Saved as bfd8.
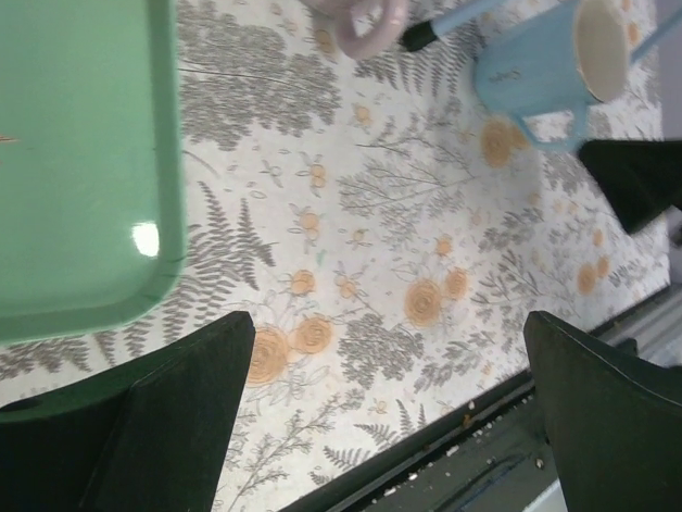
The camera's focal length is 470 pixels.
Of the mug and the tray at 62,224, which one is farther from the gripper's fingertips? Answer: the mug
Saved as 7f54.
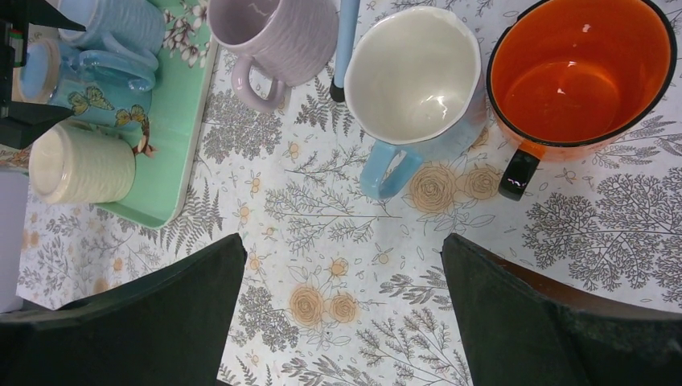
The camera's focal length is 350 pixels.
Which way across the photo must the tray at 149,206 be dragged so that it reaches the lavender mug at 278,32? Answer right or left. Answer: right
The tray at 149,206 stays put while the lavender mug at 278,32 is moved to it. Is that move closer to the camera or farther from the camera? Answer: farther
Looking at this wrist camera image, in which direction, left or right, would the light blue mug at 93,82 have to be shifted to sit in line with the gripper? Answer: right
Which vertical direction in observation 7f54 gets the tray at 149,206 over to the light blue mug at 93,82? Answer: up
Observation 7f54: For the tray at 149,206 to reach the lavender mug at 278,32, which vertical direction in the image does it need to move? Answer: up
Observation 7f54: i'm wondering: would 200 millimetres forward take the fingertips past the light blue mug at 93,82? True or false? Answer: false
